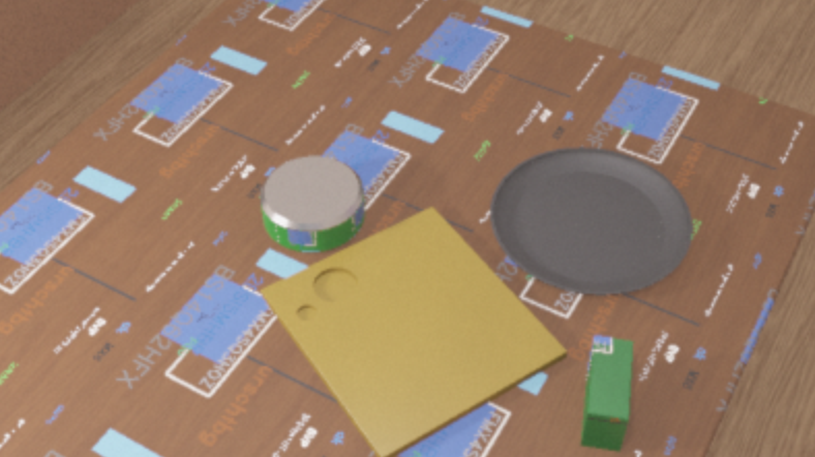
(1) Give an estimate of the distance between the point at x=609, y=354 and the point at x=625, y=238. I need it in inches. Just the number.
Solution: 6.1
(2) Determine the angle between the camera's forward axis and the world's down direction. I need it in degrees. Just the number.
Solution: 42
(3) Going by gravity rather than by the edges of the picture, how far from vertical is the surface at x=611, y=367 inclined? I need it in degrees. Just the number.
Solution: 90
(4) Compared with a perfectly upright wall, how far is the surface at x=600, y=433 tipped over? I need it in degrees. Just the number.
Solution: 0
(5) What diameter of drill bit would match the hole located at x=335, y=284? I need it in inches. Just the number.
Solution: 1.4
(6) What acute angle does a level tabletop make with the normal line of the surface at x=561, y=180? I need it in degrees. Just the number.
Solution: 88
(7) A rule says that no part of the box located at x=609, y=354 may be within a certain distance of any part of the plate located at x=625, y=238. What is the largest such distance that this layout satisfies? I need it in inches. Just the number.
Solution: 2.4
